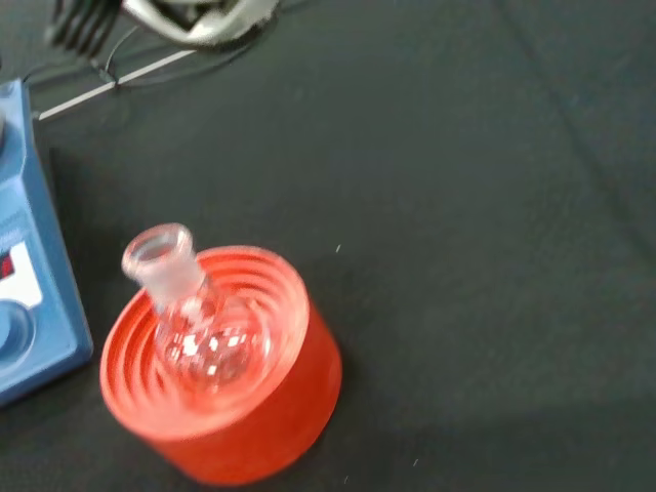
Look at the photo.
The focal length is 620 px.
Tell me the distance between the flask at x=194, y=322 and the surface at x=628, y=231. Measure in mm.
Around 206 millimetres.

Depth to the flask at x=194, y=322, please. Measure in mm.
Around 254 millimetres.

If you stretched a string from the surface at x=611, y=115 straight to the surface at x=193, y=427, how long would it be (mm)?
Around 278 millimetres.

